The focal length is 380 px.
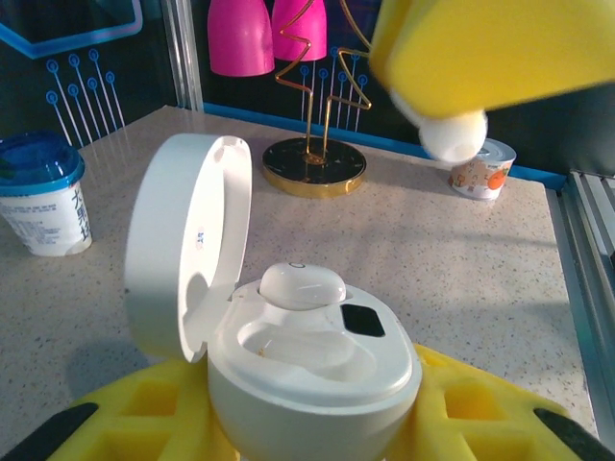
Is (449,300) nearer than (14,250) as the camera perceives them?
Yes

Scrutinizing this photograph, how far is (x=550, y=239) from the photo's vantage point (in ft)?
1.528

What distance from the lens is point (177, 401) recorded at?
0.060m

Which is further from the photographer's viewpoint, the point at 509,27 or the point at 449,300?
the point at 449,300

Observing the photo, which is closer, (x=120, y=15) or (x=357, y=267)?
(x=357, y=267)

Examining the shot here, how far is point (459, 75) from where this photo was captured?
65 millimetres

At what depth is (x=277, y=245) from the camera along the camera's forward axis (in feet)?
1.424

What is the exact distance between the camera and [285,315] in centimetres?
7.5

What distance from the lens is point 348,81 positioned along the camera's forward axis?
0.662 m

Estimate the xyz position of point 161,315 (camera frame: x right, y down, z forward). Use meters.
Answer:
(-0.020, 0.012, 0.051)

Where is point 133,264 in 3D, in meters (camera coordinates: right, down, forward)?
(-0.023, 0.005, 0.049)

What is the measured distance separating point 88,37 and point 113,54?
5.0 cm

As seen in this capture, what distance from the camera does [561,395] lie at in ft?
0.993

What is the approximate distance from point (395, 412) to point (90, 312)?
36.5 cm

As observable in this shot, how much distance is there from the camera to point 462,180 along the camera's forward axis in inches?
20.69

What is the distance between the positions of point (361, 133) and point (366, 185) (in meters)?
0.200

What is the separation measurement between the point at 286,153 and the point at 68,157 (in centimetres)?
29.4

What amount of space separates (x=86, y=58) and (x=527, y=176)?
73.6 cm

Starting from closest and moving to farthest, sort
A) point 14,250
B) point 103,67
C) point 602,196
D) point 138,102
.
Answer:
point 14,250 < point 602,196 < point 103,67 < point 138,102

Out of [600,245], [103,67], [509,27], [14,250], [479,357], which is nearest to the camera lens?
[509,27]

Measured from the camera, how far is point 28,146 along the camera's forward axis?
36.4cm

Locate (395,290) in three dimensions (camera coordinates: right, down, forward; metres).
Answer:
(0.091, 0.062, 0.386)

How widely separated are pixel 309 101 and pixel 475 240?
0.920ft
